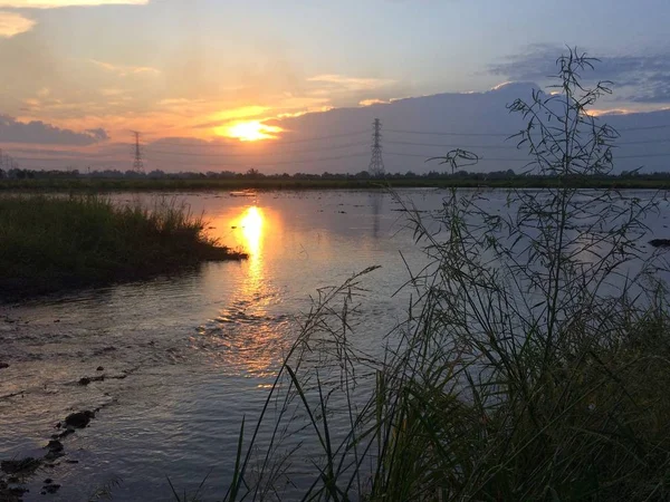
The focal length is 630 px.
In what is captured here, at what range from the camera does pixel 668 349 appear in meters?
4.60

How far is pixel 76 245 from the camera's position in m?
15.9

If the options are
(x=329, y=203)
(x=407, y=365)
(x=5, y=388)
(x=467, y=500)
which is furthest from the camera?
(x=329, y=203)

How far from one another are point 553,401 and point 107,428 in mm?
4404

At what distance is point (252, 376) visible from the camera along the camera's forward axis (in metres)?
7.92

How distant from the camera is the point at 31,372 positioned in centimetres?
785

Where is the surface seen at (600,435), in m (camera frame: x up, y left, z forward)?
(-0.92, -1.32, 3.14)

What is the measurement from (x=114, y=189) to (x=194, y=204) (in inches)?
1067

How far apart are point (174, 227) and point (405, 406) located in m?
16.8

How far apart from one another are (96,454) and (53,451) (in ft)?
1.26

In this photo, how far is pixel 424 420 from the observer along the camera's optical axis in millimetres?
3424

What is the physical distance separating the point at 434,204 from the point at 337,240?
2735cm

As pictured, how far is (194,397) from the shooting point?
713 centimetres

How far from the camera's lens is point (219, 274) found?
16.3 m

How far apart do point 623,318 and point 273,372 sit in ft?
14.7

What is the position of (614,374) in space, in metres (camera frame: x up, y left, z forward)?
(-0.67, -1.52, 3.42)

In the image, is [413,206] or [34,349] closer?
[413,206]

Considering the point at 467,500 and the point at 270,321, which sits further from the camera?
the point at 270,321

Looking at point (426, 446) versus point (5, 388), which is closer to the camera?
point (426, 446)

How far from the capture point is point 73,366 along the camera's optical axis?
26.7ft

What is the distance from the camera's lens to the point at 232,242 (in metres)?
23.6

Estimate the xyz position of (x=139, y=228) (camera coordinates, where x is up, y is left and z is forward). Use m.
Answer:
(0.66, 5.69, 18.30)

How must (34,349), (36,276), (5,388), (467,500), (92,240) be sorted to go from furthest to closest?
(92,240), (36,276), (34,349), (5,388), (467,500)
